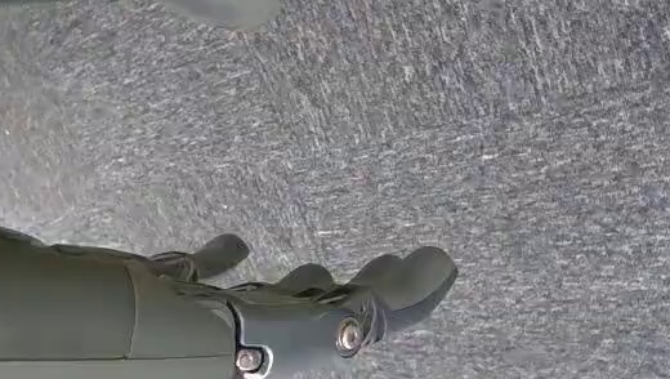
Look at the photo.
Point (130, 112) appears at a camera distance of 974 mm.
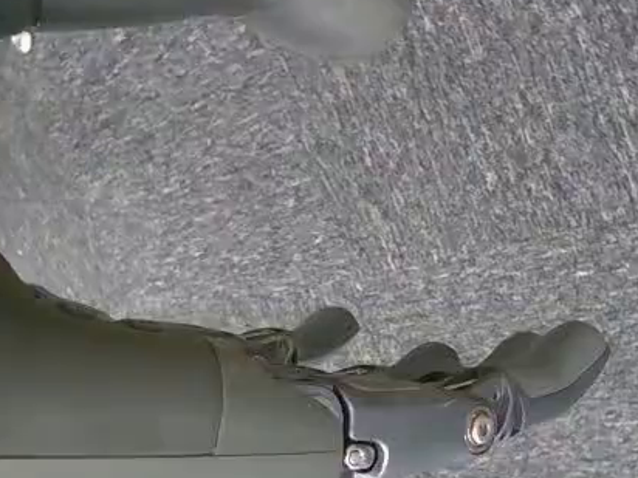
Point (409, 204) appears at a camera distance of 774 mm.
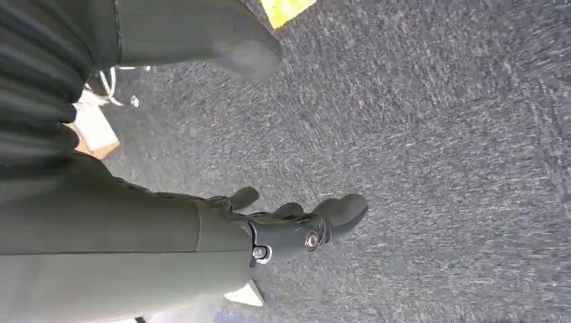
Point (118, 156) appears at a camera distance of 1509 mm.
